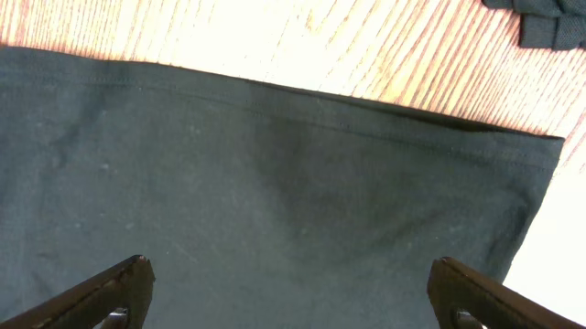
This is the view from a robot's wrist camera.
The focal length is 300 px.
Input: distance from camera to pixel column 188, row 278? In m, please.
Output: around 0.233 m
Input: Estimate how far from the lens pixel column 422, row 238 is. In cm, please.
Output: around 19.5 cm
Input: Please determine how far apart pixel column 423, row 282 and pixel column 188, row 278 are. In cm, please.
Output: around 17.4 cm
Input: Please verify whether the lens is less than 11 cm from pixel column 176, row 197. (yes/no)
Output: no
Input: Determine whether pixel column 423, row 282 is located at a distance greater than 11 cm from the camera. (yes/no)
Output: yes
